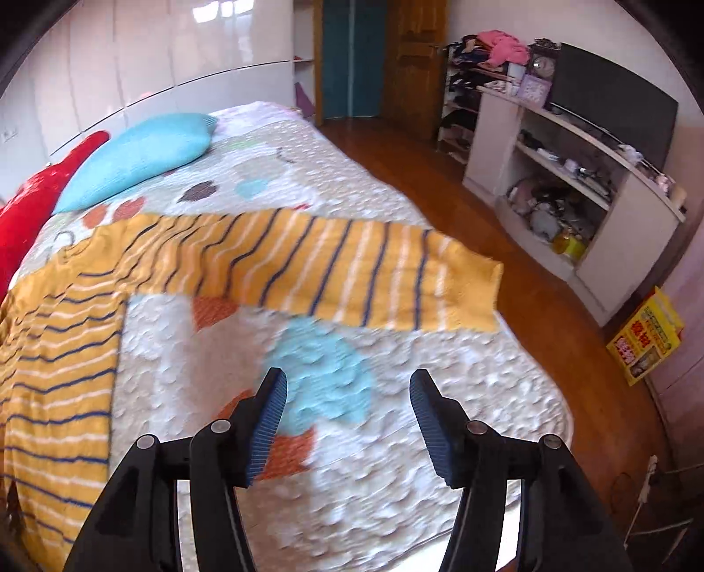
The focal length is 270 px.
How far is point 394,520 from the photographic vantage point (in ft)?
0.449

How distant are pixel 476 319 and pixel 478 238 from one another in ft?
3.750

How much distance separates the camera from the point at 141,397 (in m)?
0.179

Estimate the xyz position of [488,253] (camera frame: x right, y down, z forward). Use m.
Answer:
(0.661, -0.233, 1.133)

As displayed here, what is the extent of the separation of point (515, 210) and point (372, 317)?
141.9cm

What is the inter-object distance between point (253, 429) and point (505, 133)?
5.064 ft

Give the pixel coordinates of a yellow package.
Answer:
(647, 339)

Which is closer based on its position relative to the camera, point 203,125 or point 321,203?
point 321,203

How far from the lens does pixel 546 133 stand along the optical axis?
93.4 cm

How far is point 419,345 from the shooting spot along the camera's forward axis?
22.1cm

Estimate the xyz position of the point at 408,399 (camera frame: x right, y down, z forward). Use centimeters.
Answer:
(4.6, 7.4, 19.3)

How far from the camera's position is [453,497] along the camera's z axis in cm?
14.5

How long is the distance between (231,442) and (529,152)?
58.16 inches

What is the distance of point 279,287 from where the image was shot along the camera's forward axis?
255mm

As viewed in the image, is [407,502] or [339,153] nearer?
[407,502]

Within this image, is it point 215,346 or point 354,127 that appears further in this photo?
point 354,127

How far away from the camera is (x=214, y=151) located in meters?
0.507

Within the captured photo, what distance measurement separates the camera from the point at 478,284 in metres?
0.259
